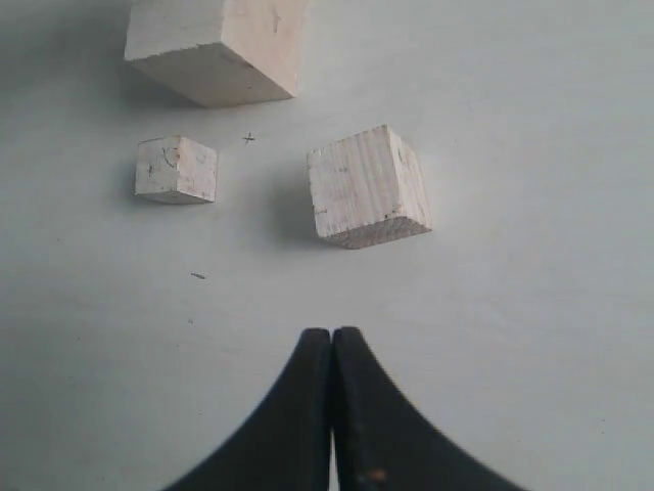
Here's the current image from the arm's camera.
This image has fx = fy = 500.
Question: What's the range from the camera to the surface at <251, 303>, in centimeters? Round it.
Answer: ~34cm

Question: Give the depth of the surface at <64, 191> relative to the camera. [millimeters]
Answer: ~458mm

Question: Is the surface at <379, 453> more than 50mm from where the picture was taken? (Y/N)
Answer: Y

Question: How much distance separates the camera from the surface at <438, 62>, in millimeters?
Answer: ~307mm

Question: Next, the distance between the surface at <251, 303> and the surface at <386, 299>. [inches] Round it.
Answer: ~4in

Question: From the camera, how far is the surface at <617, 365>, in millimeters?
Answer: ~240mm

